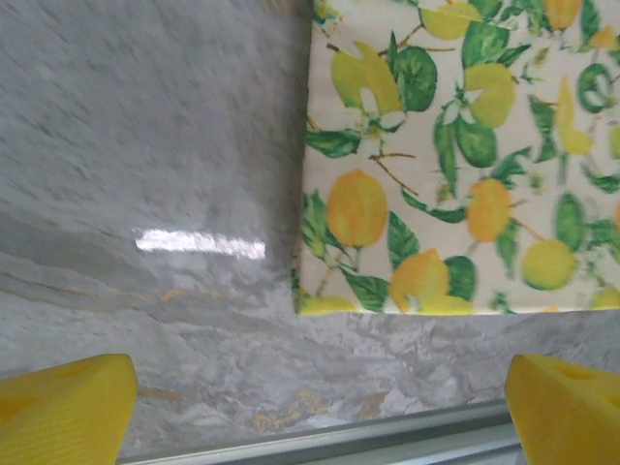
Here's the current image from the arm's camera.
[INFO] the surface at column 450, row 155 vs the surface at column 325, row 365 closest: the surface at column 450, row 155
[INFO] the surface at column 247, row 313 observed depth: 14.0 centimetres
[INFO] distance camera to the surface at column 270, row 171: 12.3 centimetres
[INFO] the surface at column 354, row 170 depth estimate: 12.4 centimetres
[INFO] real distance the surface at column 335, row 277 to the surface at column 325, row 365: 6.0 centimetres
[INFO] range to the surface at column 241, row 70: 10.7 centimetres
